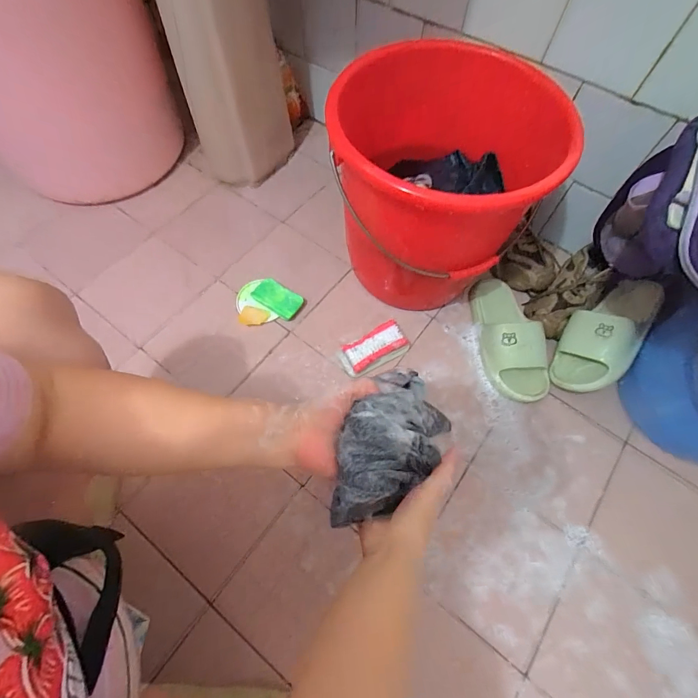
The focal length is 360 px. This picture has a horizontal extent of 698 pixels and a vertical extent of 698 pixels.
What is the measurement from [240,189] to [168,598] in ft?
2.610

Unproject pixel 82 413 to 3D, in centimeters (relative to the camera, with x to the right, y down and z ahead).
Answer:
(-20.1, 4.9, 27.2)

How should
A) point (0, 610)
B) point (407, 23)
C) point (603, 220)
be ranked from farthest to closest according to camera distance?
point (407, 23) → point (603, 220) → point (0, 610)

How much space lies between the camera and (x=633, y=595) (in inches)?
21.35

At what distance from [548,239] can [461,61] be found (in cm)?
41.7

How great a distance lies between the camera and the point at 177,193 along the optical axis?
843 millimetres

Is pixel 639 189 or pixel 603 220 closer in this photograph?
pixel 639 189

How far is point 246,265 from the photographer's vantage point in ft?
2.503

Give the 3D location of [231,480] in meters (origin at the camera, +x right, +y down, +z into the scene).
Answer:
(-0.190, 0.214, 0.587)

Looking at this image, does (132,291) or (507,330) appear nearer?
(507,330)

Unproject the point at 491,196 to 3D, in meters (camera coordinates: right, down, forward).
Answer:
(0.169, -0.181, 0.430)

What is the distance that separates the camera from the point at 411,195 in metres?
0.434

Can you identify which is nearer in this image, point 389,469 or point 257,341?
point 389,469

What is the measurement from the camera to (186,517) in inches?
22.22

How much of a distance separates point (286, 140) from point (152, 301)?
507 millimetres

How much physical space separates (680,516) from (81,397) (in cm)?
84.5

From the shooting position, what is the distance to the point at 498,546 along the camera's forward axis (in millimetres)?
560

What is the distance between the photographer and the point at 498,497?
59.0 cm

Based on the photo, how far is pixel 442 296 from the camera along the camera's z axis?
69.6 cm

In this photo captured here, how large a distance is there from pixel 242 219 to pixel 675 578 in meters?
1.016

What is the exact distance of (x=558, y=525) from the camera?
0.577 m

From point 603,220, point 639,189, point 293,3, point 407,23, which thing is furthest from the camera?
point 293,3

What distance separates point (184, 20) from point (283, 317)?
570 millimetres
